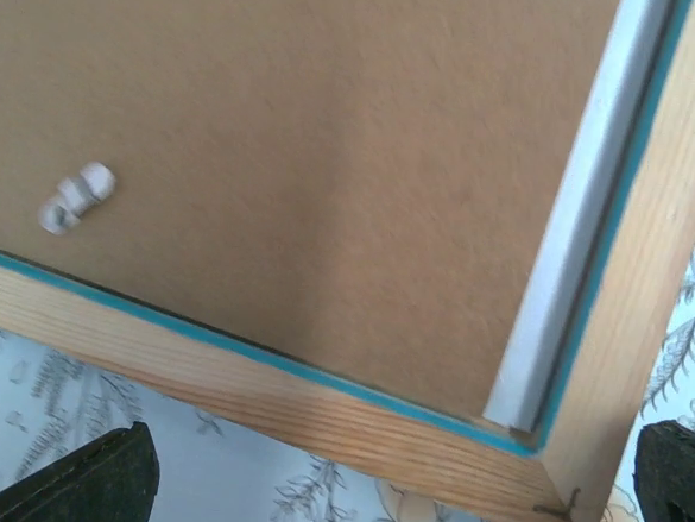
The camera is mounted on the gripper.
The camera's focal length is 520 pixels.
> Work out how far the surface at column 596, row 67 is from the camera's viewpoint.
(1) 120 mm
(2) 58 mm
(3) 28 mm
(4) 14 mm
1
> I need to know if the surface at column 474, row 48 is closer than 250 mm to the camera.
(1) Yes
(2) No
1
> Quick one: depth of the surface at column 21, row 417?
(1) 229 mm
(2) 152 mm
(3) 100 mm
2
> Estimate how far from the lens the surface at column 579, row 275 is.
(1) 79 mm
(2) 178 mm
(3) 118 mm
3
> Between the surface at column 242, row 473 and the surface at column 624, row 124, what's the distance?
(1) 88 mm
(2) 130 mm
2
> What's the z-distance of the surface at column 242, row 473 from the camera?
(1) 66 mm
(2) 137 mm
2
